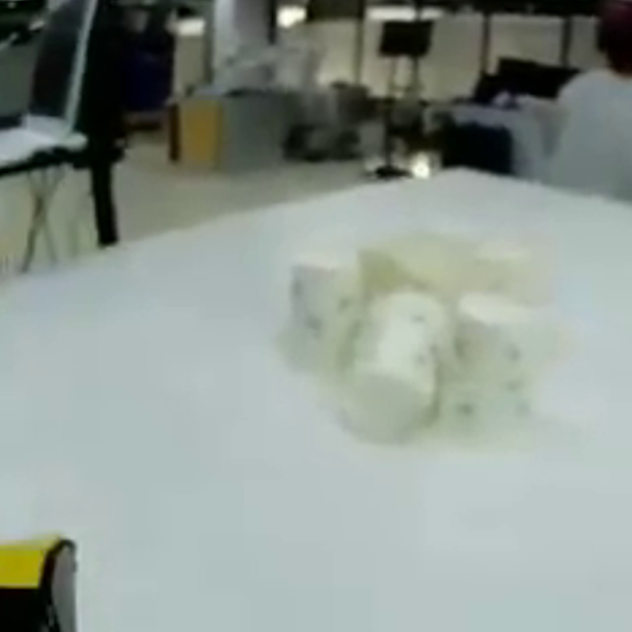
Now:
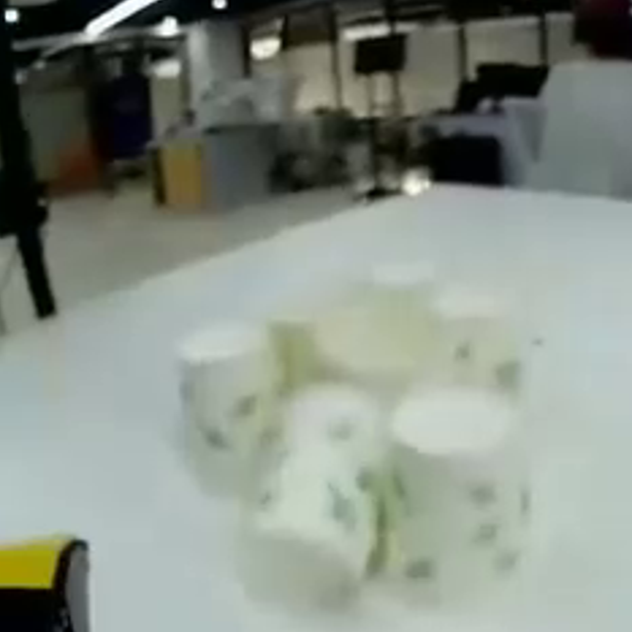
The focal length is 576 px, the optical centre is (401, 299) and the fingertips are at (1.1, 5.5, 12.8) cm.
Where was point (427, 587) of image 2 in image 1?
[469, 421]
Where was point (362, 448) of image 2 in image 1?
[432, 328]
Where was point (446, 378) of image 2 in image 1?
[489, 293]
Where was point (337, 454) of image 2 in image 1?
[416, 329]
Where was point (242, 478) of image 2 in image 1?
[328, 356]
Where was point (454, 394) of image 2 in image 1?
[498, 298]
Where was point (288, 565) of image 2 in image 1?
[383, 396]
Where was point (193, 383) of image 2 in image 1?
[304, 283]
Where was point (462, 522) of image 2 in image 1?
[501, 373]
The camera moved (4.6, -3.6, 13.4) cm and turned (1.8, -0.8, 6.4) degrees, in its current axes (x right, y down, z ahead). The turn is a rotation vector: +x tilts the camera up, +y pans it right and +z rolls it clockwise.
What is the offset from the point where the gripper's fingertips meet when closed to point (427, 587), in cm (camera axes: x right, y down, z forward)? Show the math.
In image 1: (469, 421)
Lens distortion: too large to triangulate
Estimated depth ≈ 22.4 cm
Right of the camera ≈ 1.1 cm
Down from the camera ≈ 12.3 cm
From the fingertips = (right, down, depth) - fingertips = (1.1, 12.3, 22.4) - (1.1, 5.5, 12.8) = (0.0, 6.8, 9.6) cm
Between the fingers? no
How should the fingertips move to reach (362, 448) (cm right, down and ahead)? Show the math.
In image 1: (432, 328)
Lens distortion: small
Corrected for the turn = (432, 328) rotated by (-1.8, 0.8, -6.4) degrees = (444, 342)
Disparity in y = 342 - 448 = -106 px
Pixels from centre = 342 - 299 = 43 px
Depth = (focal length · move down - pixels from centre · move ahead) / disparity = (576 · (-3.6) - 43 · 13.4) / (-106) = (-2073.6 - 576.2) / (-106) = -2649.8 / (-106) = 25.0 cm
Right of the camera = (x - centre x) · depth / focal length = (362 - 401) · 25.0 / 576 = -1.7 cm
Down from the camera = (y - centre y) · depth / focal length = (448 - 299) · 25.0 / 576 = 6.5 cm
From the fingertips = (right, down, depth) - fingertips = (-1.7, 6.5, 25.0) - (1.1, 5.5, 12.8) = (-2.8, 1.0, 12.2) cm
Between the fingers? no
